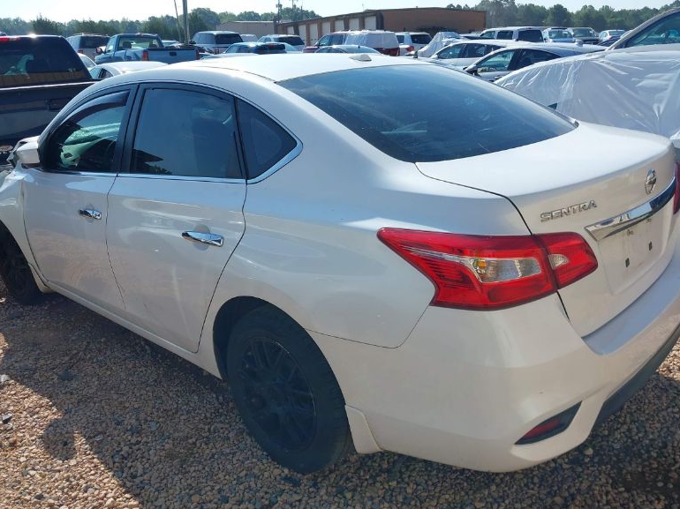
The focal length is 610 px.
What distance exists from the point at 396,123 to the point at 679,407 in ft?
6.37

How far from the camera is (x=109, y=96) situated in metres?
3.38

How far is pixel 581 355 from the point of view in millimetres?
1934

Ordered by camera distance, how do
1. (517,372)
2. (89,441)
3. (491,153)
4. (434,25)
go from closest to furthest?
1. (517,372)
2. (491,153)
3. (89,441)
4. (434,25)

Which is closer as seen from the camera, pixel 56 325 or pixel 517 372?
pixel 517 372

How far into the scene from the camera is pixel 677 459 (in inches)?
101

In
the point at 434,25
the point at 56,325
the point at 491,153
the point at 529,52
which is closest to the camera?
the point at 491,153

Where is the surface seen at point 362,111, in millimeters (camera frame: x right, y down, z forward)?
(92, -585, 2501)

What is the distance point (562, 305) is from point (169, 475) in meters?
1.89

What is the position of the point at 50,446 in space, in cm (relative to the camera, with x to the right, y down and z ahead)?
(-143, 95, 301)

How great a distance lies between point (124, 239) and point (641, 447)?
2618 mm

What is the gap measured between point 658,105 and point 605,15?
247 feet

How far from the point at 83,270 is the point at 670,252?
3076mm

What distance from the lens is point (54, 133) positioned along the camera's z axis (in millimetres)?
3772

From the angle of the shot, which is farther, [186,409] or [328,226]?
[186,409]

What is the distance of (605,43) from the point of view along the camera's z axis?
24618 mm

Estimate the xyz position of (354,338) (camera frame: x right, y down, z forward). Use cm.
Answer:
(5, 29, 208)

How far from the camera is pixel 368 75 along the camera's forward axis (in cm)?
291

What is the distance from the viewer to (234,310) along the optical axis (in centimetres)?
263

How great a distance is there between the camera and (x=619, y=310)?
2154 mm

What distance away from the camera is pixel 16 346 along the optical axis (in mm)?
4105

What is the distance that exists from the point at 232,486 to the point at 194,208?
4.01 feet

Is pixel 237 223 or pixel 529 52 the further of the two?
pixel 529 52
